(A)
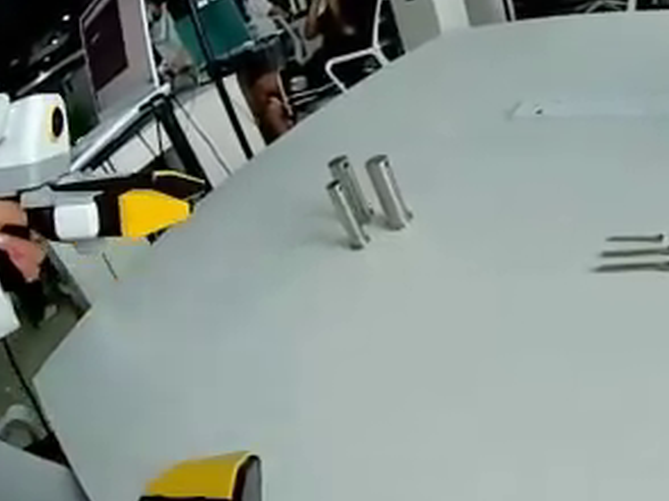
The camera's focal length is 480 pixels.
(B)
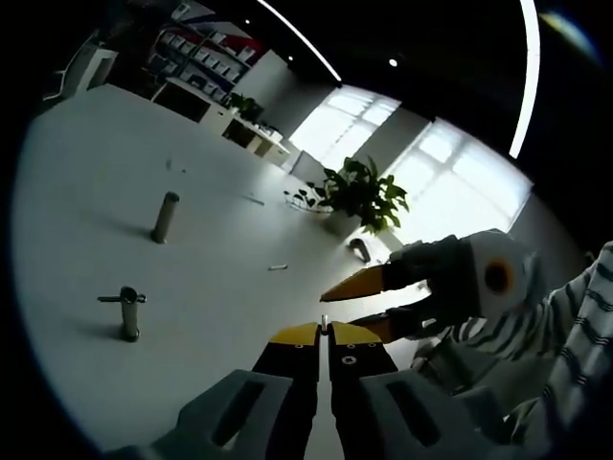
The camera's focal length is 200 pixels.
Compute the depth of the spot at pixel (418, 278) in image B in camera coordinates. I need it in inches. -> 5.8 inches
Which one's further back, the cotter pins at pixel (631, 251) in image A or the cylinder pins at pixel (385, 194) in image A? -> the cylinder pins
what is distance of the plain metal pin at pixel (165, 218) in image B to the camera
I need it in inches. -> 7.4 inches
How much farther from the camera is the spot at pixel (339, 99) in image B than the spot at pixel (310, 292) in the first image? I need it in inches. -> 122.6 inches
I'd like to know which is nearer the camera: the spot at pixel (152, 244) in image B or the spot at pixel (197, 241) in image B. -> the spot at pixel (152, 244) in image B
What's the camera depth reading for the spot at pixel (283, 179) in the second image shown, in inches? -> 40.7 inches
